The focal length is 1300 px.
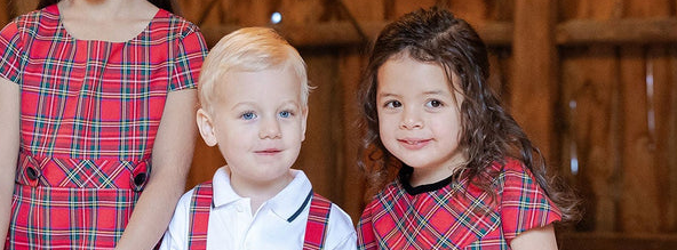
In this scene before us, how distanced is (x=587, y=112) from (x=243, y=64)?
4802mm

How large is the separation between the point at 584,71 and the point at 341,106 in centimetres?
132

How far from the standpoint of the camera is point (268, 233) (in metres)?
1.79

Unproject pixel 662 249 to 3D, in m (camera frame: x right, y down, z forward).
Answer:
(1.53, 0.59, 6.17)

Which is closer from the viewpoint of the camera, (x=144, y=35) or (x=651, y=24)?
(x=144, y=35)

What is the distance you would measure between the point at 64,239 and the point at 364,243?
0.45m

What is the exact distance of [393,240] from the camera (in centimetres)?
196

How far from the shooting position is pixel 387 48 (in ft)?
6.29

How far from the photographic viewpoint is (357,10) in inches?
268

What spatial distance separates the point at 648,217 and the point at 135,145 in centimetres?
476

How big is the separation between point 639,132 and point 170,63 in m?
4.67

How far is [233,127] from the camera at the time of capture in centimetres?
175

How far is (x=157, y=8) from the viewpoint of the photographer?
2015 millimetres

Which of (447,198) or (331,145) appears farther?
(331,145)

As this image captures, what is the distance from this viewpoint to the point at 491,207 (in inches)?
74.5

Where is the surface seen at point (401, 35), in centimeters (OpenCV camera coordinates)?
(9, -13, 190)

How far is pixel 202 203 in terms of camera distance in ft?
6.07

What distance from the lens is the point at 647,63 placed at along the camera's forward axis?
624 centimetres

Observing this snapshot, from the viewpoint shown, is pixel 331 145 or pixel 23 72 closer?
pixel 23 72

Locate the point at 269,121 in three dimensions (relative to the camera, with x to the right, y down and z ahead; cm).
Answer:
(-9, 0, 174)

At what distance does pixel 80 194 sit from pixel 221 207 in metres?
0.22
